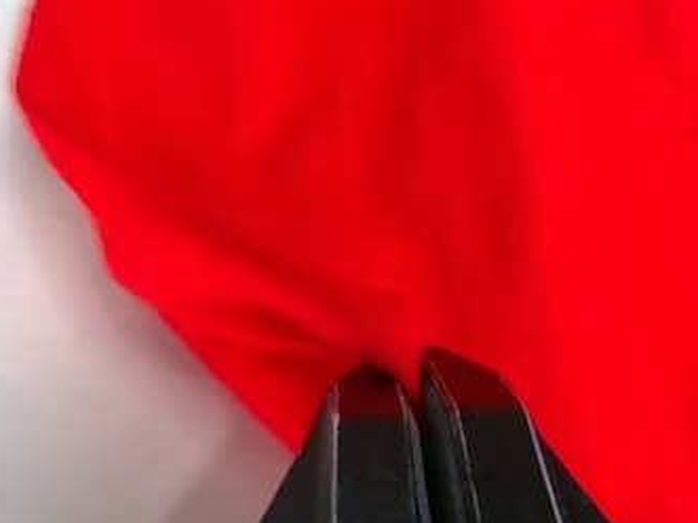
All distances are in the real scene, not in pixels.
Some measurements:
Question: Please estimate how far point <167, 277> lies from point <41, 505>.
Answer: Approximately 3.5 cm.

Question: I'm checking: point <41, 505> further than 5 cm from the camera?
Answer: Yes.

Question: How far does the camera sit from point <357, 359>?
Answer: Approximately 9.4 cm.

